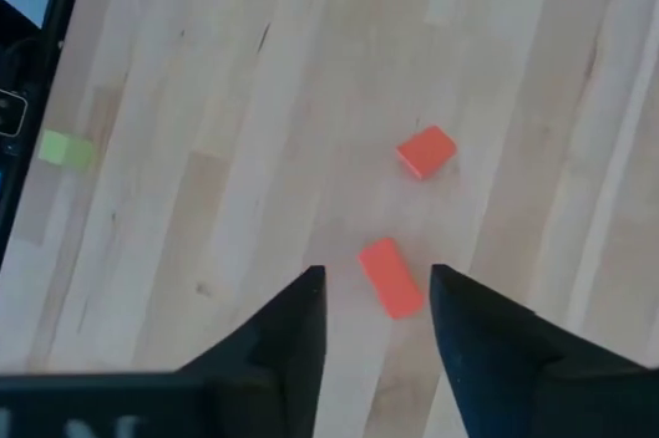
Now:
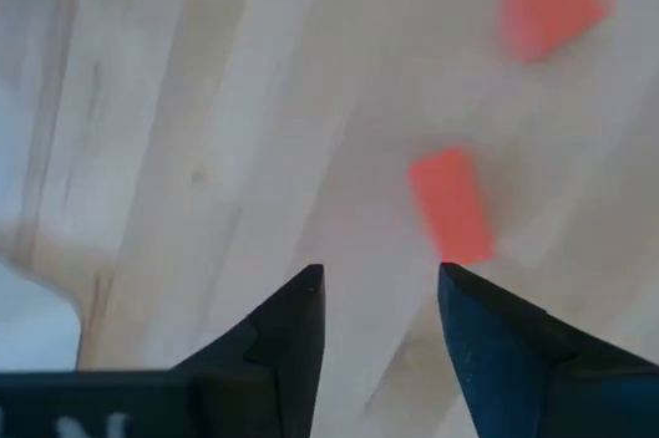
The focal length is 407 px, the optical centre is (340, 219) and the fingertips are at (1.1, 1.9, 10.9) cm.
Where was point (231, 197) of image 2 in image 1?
[227, 300]
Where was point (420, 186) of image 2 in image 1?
[368, 266]
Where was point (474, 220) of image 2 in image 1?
[407, 285]
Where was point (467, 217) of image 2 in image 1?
[402, 283]
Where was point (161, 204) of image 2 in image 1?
[170, 315]
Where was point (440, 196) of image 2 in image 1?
[382, 271]
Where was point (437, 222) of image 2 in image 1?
[384, 289]
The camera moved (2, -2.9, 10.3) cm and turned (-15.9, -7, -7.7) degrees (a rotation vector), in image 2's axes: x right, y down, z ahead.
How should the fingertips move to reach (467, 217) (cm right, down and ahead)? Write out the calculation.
Same point in image 1: (402, 283)
Lens distortion: small
Without the rotation = (402, 283) rotated by (15.9, 7, 7.7) degrees = (452, 181)
Disparity in y = 181 − 217 = -36 px
Pixels from centre = 181 − 219 = -38 px
Depth = (focal length × move down − pixels from centre × move ahead) / disparity = (407 × (-2.9) − (-38) × 10.3) / (-36) = (-1180.3 − (-391.4)) / (-36) = -788.9 / (-36) = 21.9 cm
Right of the camera = (x − centre x) × depth / focal length = (467 − 340) × 21.9 / 407 = 6.8 cm
Down from the camera = (y − centre y) × depth / focal length = (217 − 219) × 21.9 / 407 = -0.1 cm
Offset = (right, down, depth) − fingertips = (6.8, -0.1, 21.9) − (1.1, 1.9, 10.9) = (5.7, -2.0, 11.0) cm
Would the fingertips close on that exact spot? no
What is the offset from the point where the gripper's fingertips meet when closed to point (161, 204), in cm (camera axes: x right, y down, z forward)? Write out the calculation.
Same point in image 1: (170, 315)
Lens distortion: small
Without the rotation = (170, 315) rotated by (15.9, 7, 7.7) degrees = (225, 180)
Disparity in x = 225 − 161 = 64 px
Pixels from centre = 225 − 340 = -115 px
Depth = (focal length × move right − pixels from centre × move ahead) / disparity = (407 × 2 − (-115) × 10.3) / 64 = (814 − (-1184.5)) / 64 = 1998.5 / 64 = 31.2 cm
Right of the camera = (x − centre x) × depth / focal length = (161 − 340) × 31.2 / 407 = -13.7 cm
Down from the camera = (y − centre y) × depth / focal length = (204 − 219) × 31.2 / 407 = -1.1 cm
Offset = (right, down, depth) − fingertips = (-13.7, -1.1, 31.2) − (1.1, 1.9, 10.9) = (-14.8, -3.0, 20.3) cm
Would the fingertips close on that exact spot? no
